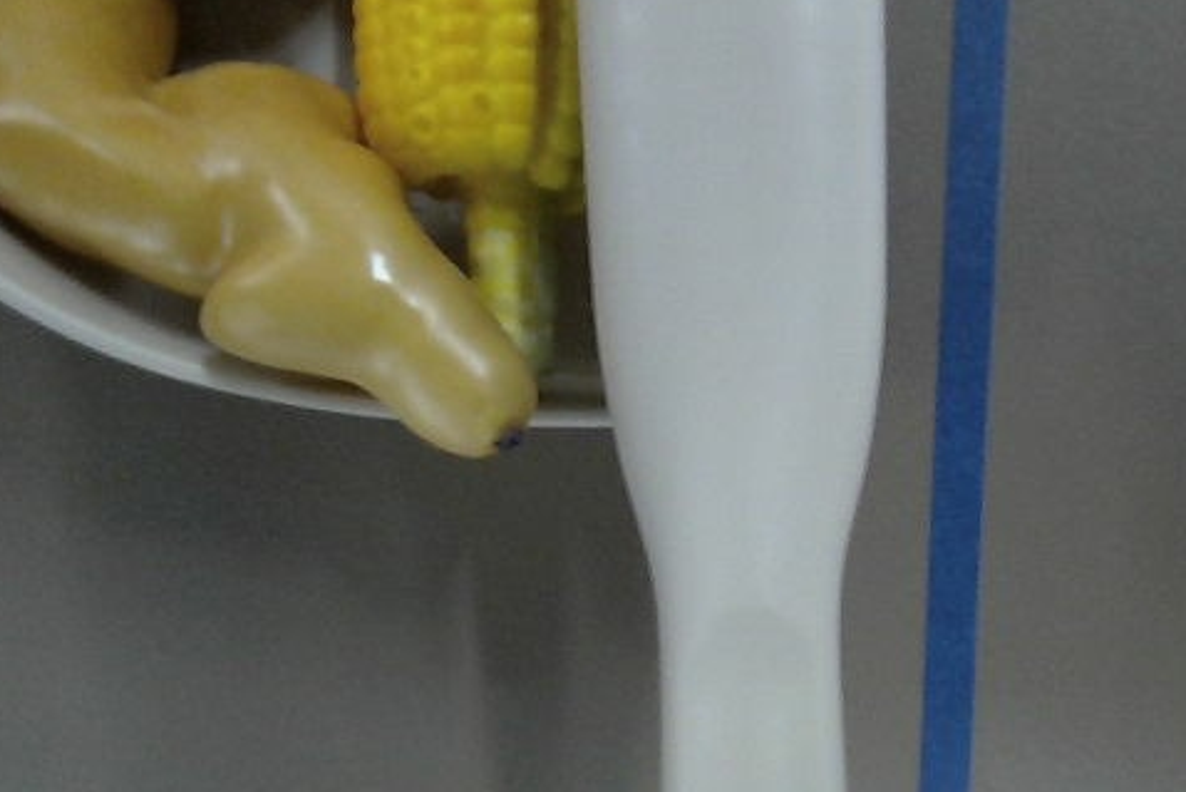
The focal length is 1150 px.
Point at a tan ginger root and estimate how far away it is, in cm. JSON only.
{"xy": [224, 180], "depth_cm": 16.3}
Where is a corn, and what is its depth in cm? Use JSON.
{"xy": [467, 75], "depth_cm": 16.5}
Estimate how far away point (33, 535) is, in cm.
23.5
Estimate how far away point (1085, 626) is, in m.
0.228
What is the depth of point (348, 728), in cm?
23.7
